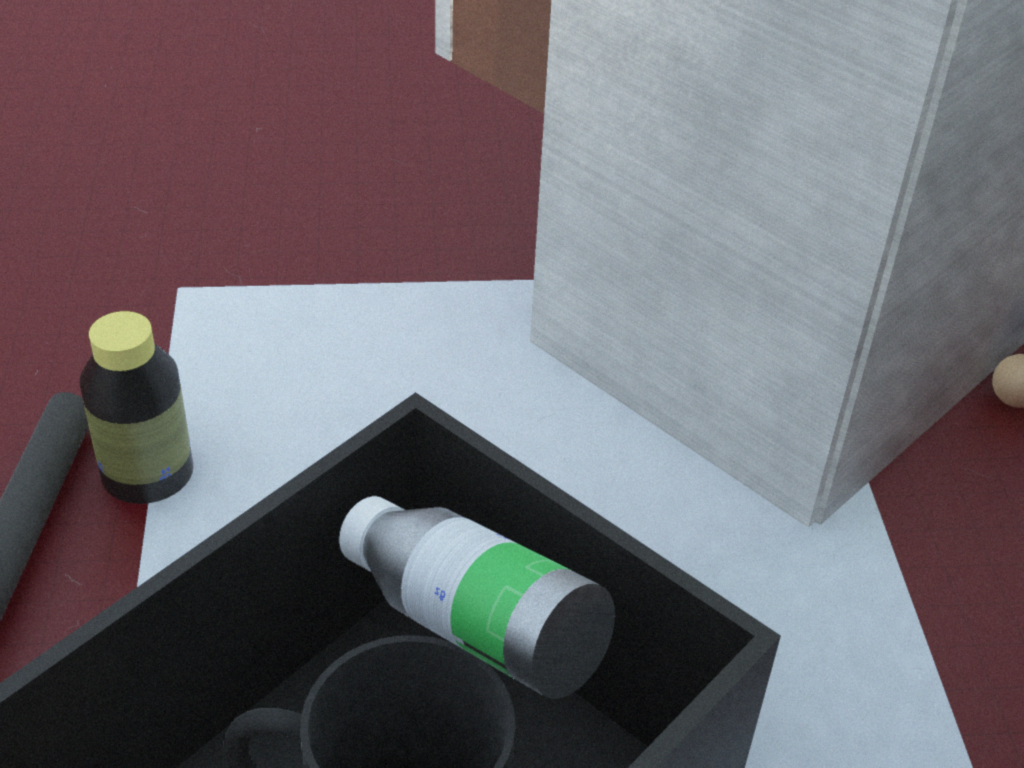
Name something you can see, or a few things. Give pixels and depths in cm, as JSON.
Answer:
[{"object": "bottle", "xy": [135, 411], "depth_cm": 70.9}]

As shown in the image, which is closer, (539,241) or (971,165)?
(971,165)

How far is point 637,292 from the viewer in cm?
76.8

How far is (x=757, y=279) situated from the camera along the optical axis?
2.292 ft

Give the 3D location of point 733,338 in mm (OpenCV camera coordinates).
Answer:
(114, -23, 731)

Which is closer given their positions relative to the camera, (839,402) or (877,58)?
(877,58)

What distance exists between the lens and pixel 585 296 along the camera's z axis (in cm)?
80.2

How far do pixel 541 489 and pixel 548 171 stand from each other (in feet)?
0.753

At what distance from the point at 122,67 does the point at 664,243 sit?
53.2cm

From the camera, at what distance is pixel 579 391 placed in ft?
2.727

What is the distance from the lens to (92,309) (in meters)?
0.869

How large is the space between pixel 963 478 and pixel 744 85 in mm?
280

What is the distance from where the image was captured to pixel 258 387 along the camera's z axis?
2.700ft

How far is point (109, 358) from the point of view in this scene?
697mm

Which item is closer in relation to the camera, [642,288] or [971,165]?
[971,165]

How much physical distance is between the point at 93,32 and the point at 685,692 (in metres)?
0.760

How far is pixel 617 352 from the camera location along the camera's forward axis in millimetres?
806

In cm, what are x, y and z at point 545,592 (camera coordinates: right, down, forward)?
(1.3, 7.8, 53.2)
